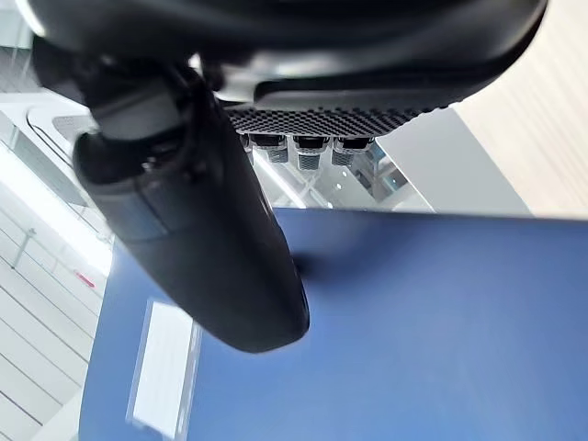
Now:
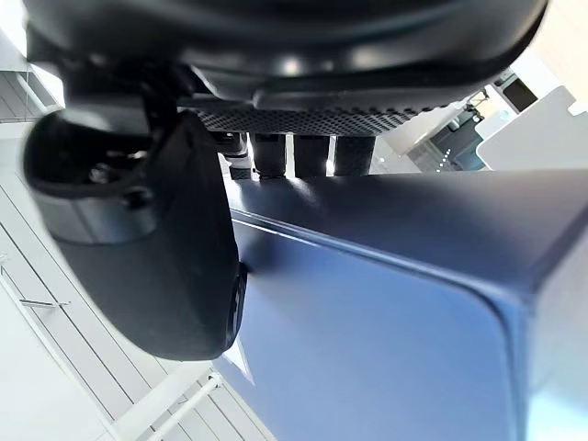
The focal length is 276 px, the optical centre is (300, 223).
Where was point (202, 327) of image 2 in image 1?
on the gripper
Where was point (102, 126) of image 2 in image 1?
moved
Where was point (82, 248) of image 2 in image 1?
on the gripper
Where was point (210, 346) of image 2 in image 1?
on the gripper
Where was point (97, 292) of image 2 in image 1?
on the gripper
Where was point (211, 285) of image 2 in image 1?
on the gripper
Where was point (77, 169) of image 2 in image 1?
on the gripper
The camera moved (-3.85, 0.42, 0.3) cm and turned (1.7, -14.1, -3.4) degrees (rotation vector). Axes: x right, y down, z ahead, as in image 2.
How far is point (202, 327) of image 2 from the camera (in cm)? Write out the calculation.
In image 1: it moves with the camera, so can't triangulate
Estimated depth ≈ 6.7 cm
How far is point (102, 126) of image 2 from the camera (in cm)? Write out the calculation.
In image 1: it moved, so can't triangulate
Estimated depth ≈ 4.4 cm
